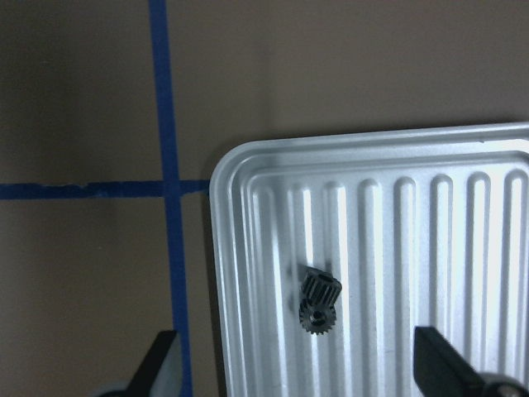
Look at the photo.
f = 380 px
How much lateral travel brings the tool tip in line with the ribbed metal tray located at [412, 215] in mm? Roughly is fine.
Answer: 71 millimeters right
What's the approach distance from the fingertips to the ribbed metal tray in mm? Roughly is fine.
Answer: about 64 millimeters
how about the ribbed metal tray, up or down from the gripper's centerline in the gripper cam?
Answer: up
